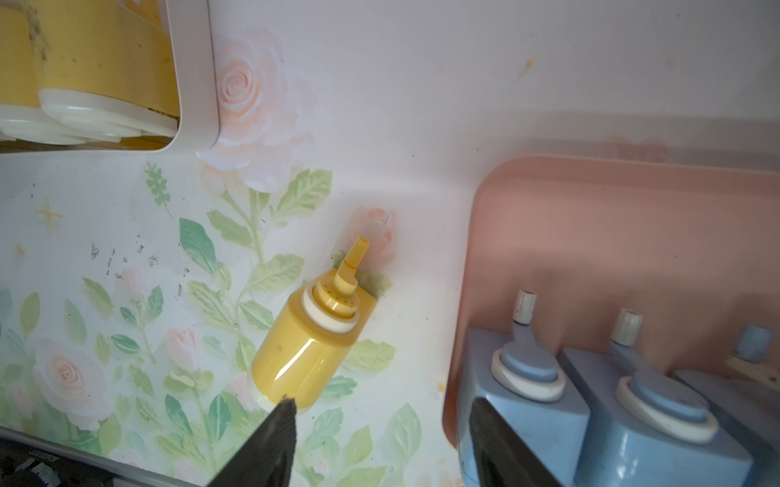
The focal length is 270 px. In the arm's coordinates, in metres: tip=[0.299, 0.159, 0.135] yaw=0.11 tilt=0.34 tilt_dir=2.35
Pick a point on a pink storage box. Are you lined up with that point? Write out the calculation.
Pink storage box: at (612, 232)
Spot straight below the gripper: (417, 291)
Error right in the picture ≈ 0.124 m
Error up in the picture ≈ 0.048 m
Picture right, in the arm's axes = (cos(yaw), sin(yaw)) = (cos(0.11), sin(0.11)) = (0.994, 0.110)
Picture up, in the arm's axes = (-sin(yaw), cos(yaw)) = (-0.110, 0.994)
Move = error right × picture right + error up × picture up = 0.124 × (0.994, 0.110) + 0.048 × (-0.110, 0.994) = (0.118, 0.061) m
Goal = tip + move = (0.299, 0.159) + (0.118, 0.061) = (0.417, 0.220) m
Distance to move = √(0.118² + 0.061²) = 0.133 m
Lined up (within 0.02 m)? 0.133 ≥ 0.02, so no
